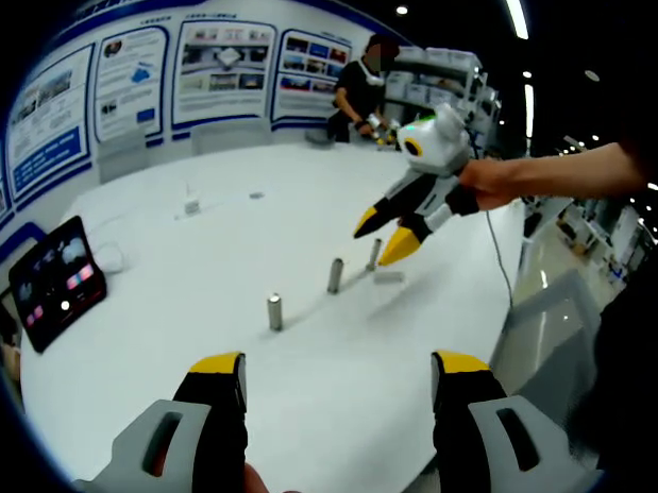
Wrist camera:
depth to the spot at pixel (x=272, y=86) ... 1782 millimetres
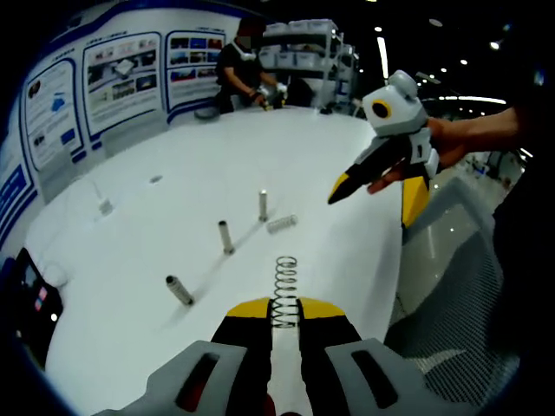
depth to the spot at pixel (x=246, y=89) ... 1143 millimetres
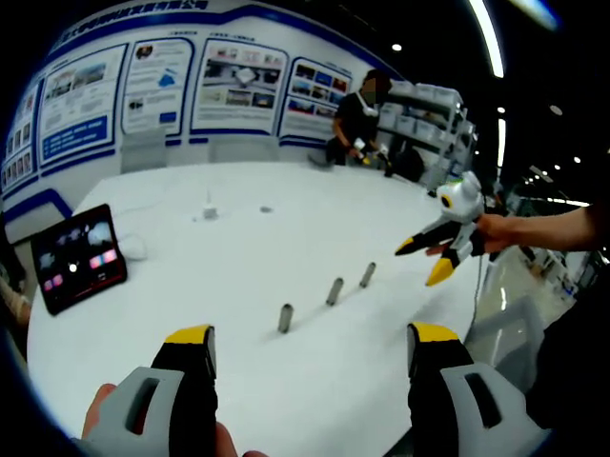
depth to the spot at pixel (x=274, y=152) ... 1130 millimetres
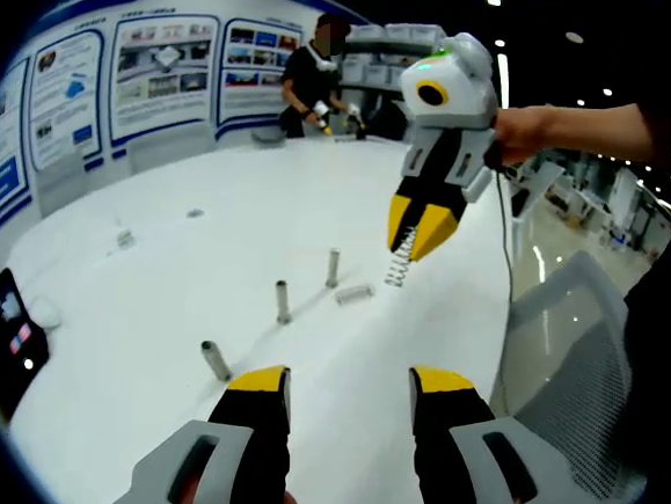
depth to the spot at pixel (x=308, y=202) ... 552 millimetres
